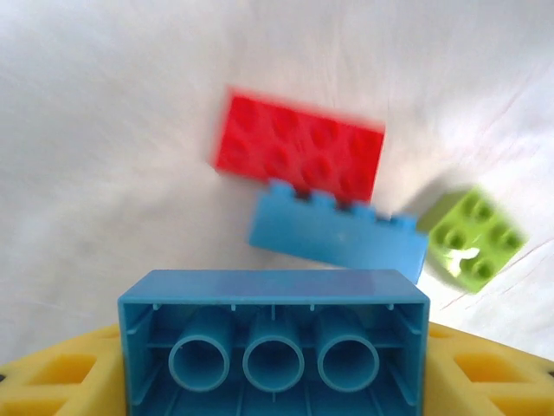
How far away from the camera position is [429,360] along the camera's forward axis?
0.232ft

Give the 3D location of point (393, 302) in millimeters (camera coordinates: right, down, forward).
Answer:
(25, 19, 70)

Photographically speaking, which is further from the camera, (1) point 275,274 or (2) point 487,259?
(2) point 487,259

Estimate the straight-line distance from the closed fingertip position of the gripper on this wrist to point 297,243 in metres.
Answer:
0.04

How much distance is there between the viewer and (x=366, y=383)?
2.69 inches

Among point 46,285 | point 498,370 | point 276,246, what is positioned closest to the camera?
point 498,370

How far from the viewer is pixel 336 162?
0.437 ft

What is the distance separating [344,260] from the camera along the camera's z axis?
0.12m

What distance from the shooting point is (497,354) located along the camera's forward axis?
6.9 cm

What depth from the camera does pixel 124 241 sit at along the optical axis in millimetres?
146

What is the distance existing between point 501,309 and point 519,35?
12.8 cm

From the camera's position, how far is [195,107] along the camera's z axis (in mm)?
149

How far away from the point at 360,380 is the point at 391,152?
109mm

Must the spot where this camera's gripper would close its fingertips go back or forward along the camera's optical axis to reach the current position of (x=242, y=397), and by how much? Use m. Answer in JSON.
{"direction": "back", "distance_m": 0.019}

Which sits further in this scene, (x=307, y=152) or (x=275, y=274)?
(x=307, y=152)

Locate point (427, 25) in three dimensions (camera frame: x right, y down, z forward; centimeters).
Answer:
(7.2, -8.5, 15.6)

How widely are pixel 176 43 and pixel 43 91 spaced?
0.06m

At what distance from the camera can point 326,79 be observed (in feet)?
0.50

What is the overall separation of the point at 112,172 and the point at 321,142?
9.0 cm

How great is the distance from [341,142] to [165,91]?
79 mm

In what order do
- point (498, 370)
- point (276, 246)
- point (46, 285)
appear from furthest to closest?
point (46, 285) > point (276, 246) > point (498, 370)

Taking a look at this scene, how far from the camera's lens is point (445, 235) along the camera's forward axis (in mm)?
135

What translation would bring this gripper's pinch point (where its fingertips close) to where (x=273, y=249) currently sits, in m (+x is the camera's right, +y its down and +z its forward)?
(0.000, -0.021, 0.026)

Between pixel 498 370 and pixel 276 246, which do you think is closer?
pixel 498 370

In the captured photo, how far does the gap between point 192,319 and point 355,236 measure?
2.64 inches

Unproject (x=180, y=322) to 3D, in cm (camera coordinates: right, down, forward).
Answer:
(-2.1, 2.6, 7.7)

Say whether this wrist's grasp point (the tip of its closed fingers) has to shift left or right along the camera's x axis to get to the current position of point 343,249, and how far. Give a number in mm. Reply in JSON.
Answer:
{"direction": "right", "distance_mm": 24}
